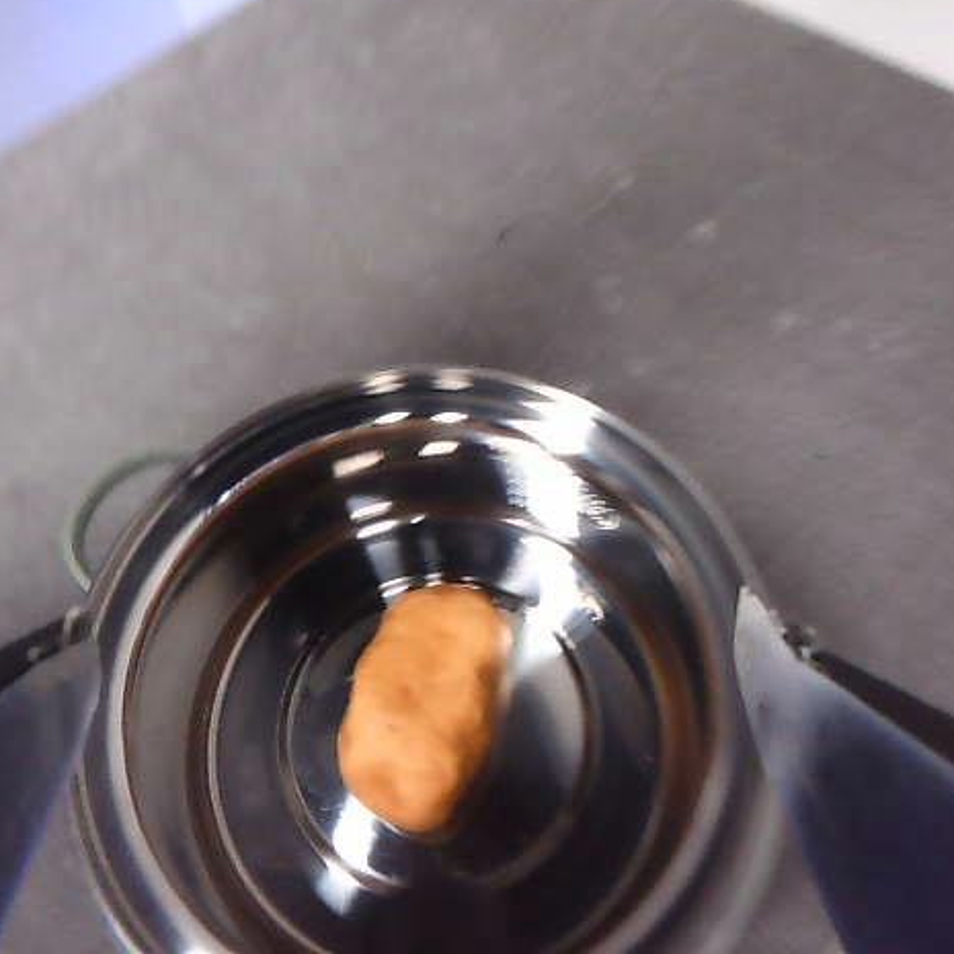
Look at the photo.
Input: Jaw opening for the orange-brown potato at pixel (425, 706)? No need to be exact.
Output: 2 inches
Input: Quick one: depth of the orange-brown potato at pixel (425, 706)? No need to be exact.
Output: 13 inches
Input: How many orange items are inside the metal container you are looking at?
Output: Just one.
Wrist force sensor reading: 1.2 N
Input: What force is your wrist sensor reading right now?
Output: My wrist force sensor is reading 1.2 N.
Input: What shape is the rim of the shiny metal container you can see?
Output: The rim is round.
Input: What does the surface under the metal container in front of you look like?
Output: It is a plain grey surface with a few faint marks.
